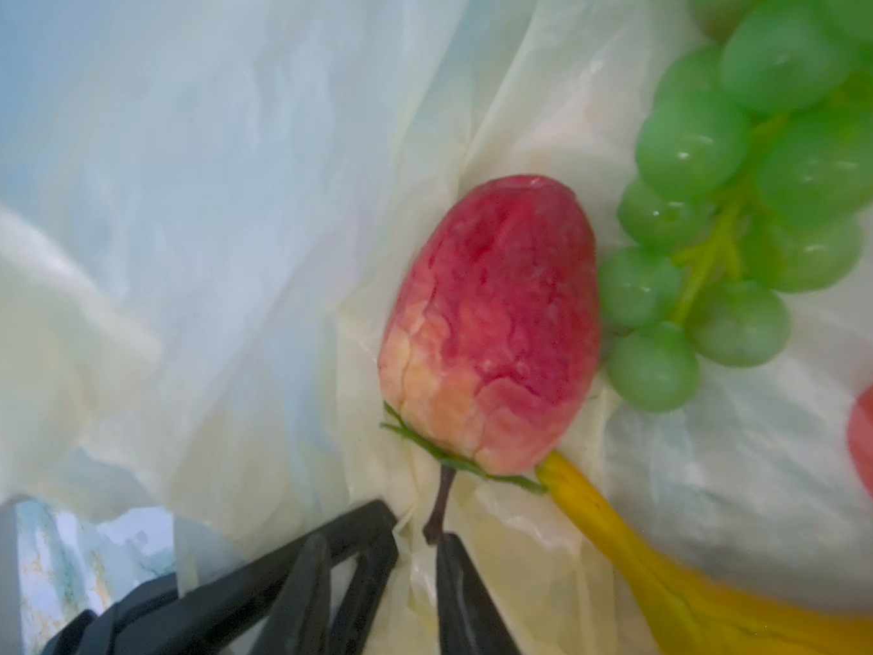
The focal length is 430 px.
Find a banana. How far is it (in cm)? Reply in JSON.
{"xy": [696, 604], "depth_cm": 9.3}
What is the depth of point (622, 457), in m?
0.115
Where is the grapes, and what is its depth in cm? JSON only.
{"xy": [770, 171], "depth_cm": 7.5}
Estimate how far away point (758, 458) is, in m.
0.101
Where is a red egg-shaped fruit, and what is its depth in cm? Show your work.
Location: (497, 325)
Edge pixels: (437, 444), (574, 195)
Apparent span = √((574 − 437)² + (444 − 195)²) = 284 px
Actual span ≈ 6.0 cm
Distance from the camera = focal length × actual span / apparent span = 430 × 6.0 / 284 = 9.1 cm
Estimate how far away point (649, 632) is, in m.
0.107
